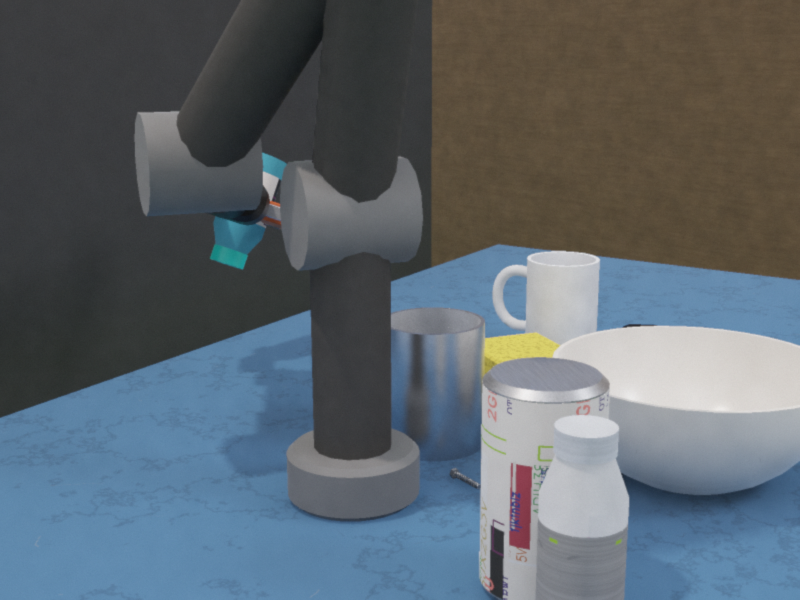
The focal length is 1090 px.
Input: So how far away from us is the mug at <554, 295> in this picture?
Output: Estimated at 975 mm.
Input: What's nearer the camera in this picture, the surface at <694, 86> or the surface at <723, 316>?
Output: The surface at <723, 316>, it seems.
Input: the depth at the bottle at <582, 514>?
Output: Around 501 mm.
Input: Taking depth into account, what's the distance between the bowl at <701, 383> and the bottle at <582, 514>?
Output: Just about 346 mm.
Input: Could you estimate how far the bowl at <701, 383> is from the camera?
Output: Maybe 815 mm.
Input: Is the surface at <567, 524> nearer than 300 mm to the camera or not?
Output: no
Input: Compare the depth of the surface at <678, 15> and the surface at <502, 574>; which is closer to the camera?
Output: Should be the surface at <502, 574>.
